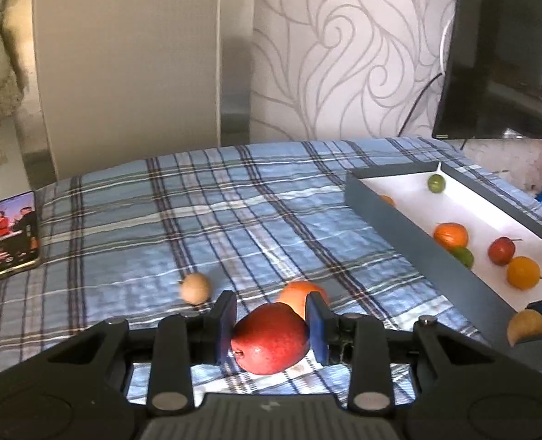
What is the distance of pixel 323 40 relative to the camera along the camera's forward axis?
0.59 meters

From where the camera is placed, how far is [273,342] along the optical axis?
0.13 meters

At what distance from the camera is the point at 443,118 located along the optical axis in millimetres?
699

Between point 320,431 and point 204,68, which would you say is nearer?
point 320,431

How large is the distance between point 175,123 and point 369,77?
1.390ft

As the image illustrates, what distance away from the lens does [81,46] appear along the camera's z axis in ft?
1.30

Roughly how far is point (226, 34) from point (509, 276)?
0.50 meters

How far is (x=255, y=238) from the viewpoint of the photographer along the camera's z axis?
1.128 feet

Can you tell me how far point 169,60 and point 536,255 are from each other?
57.0 cm

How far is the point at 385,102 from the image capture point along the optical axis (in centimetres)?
72.0

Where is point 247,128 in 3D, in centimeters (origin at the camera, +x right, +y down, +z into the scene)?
(-4.0, -15.5, 56.6)

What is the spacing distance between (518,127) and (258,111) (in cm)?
85.2

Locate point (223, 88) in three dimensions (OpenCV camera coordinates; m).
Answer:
(-0.076, -0.209, 0.515)

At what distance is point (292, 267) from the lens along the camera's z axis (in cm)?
30.7

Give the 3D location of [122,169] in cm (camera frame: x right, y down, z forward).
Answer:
(-19.1, -6.6, 41.0)

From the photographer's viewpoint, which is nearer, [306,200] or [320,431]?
[320,431]

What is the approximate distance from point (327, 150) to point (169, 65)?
0.28 m

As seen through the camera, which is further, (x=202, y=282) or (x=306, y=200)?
(x=306, y=200)

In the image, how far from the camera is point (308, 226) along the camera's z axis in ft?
1.20

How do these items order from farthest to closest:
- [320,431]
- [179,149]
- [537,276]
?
[179,149] > [537,276] > [320,431]

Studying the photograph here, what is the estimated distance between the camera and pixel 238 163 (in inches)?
17.90

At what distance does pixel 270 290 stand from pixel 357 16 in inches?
22.87

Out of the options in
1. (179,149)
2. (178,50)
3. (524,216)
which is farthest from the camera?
(179,149)
